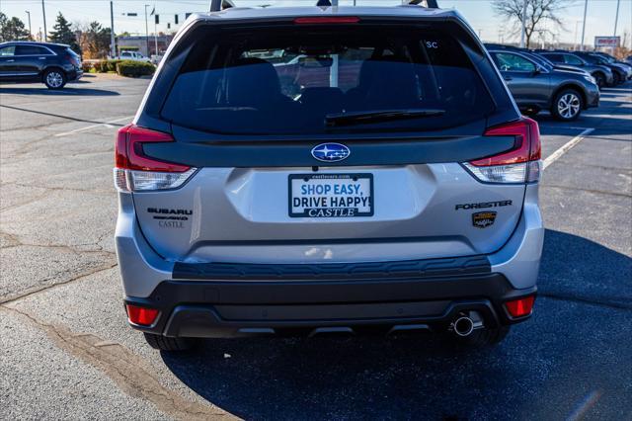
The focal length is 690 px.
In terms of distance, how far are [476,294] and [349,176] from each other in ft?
2.50

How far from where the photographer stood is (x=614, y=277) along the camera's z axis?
17.1 ft

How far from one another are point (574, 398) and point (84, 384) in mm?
2458

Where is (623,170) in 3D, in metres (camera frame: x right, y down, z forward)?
(4.60, -0.60, 10.25)

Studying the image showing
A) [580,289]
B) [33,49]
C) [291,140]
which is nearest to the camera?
[291,140]

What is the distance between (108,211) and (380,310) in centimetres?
496

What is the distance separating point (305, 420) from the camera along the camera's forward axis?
3176 mm

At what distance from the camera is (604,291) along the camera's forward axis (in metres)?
4.92

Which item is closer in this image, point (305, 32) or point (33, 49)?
point (305, 32)

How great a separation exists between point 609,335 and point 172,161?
112 inches

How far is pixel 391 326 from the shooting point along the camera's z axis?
301cm

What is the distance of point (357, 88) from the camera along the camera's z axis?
3113 mm

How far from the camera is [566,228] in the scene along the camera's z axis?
262 inches

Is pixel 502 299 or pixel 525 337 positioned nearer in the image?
pixel 502 299

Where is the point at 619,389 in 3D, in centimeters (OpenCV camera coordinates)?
(153, 90, 346)

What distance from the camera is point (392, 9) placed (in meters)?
3.28

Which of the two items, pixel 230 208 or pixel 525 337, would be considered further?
pixel 525 337

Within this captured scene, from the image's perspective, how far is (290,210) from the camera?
2898 mm

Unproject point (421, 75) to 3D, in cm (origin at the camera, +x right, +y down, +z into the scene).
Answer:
(50, -63, 323)

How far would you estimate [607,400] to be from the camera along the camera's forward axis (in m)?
3.35

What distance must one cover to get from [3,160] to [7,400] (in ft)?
27.1

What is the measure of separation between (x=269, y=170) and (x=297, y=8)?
0.93m

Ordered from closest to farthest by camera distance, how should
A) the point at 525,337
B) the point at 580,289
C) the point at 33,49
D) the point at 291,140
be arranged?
the point at 291,140
the point at 525,337
the point at 580,289
the point at 33,49
